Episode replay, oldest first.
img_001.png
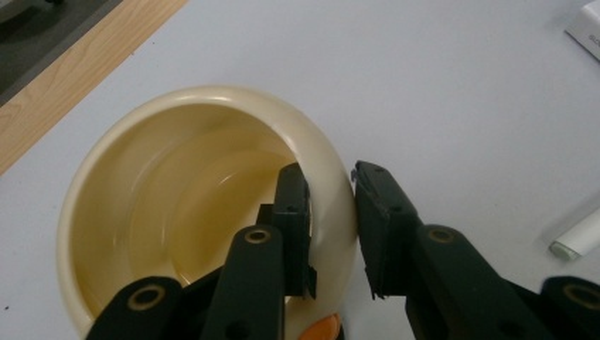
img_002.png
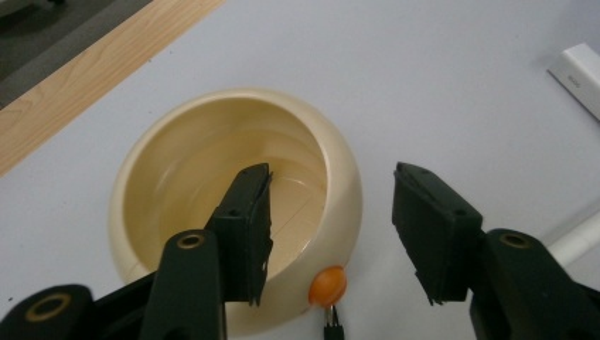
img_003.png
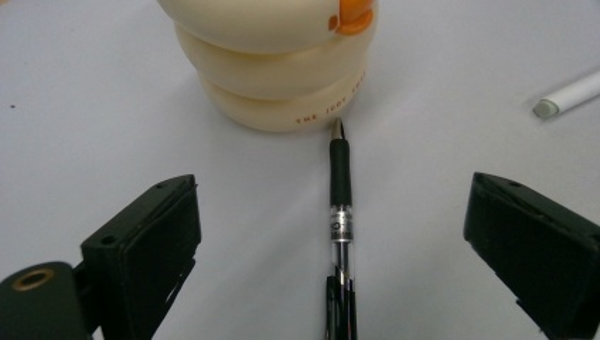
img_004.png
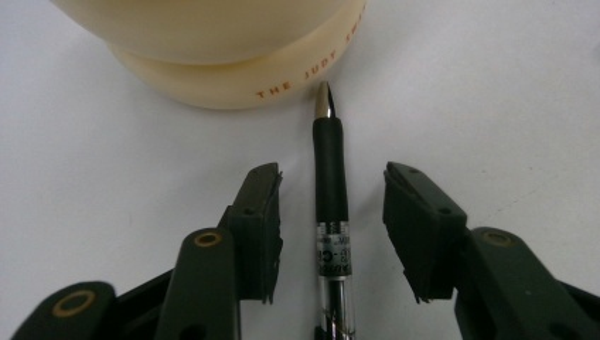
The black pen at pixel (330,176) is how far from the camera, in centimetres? 11.3
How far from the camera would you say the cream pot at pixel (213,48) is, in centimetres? 7.7
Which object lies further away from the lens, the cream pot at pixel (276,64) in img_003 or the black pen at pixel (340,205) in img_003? black pen
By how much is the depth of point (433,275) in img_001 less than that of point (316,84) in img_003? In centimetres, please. 8.6
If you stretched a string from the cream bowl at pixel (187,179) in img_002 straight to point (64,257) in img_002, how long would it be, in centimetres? 13.8
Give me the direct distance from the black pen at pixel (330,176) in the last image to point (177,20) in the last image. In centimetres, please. 6.9
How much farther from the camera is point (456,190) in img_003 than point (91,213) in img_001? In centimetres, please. 5.8
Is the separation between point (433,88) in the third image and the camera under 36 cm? Yes
